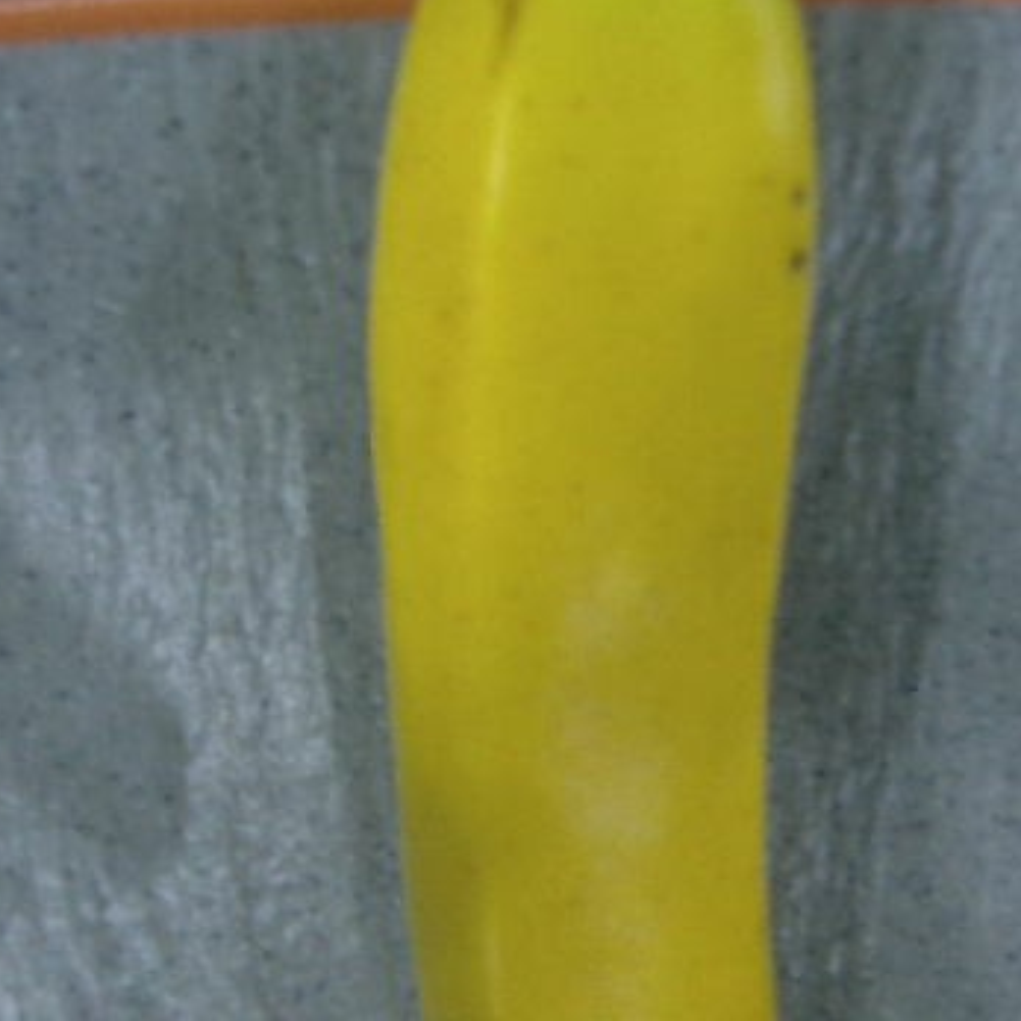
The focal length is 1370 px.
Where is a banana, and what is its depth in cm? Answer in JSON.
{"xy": [595, 219], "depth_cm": 10.6}
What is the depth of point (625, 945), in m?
0.131
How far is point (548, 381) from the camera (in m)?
0.111
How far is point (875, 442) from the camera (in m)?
0.147
